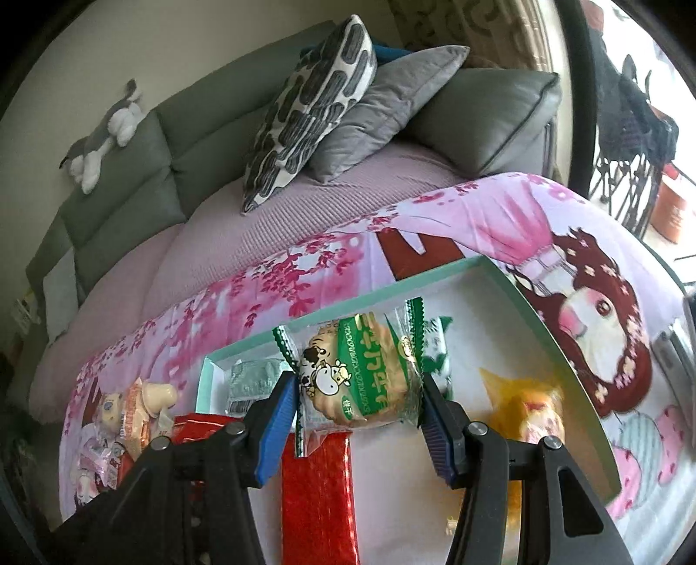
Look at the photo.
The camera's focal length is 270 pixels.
From where the camera stands, is point (126, 257) or point (494, 97) closer? Reply in plain English.
Answer:
point (494, 97)
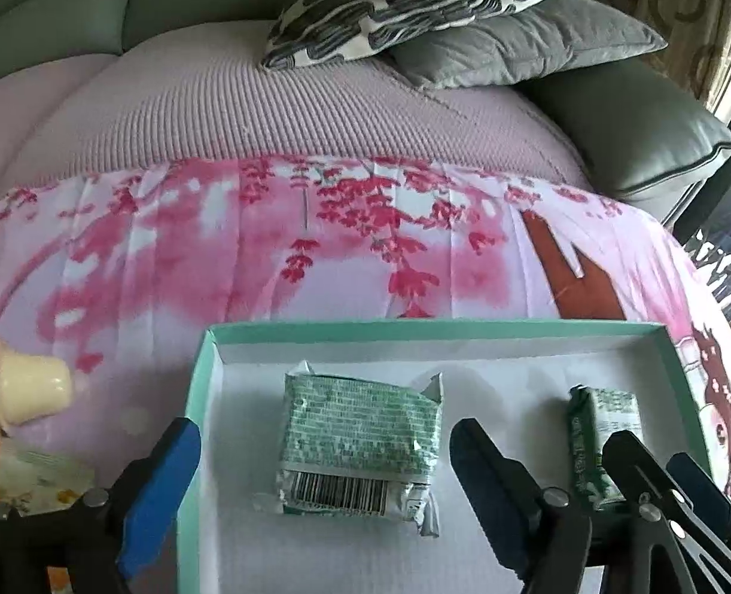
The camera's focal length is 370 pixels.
From where the camera stands, is point (605, 360) or point (600, 183) closer? Reply in plain English.
Answer:
point (605, 360)
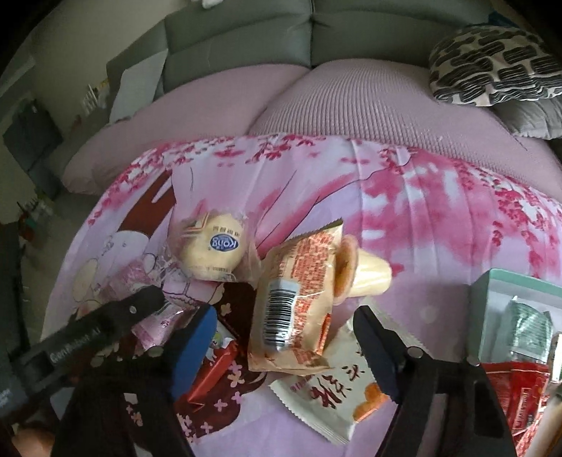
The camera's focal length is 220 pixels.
From where the camera stands, is point (185, 365) or point (284, 89) closer? Reply in plain English.
Answer:
point (185, 365)
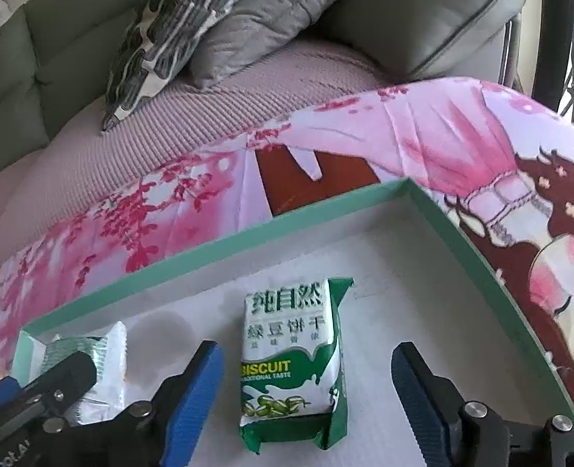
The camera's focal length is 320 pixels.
From where the camera stands, is point (546, 196) or point (321, 388) closer? Reply in plain English.
Answer:
point (321, 388)
